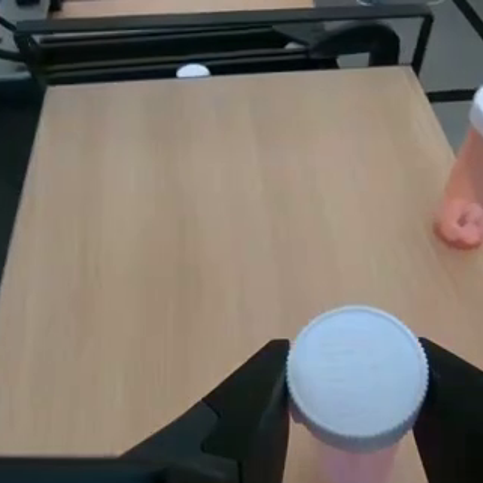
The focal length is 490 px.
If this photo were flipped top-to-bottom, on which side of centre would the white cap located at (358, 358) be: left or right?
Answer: Right.
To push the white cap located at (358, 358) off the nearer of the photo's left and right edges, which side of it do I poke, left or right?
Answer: Left.
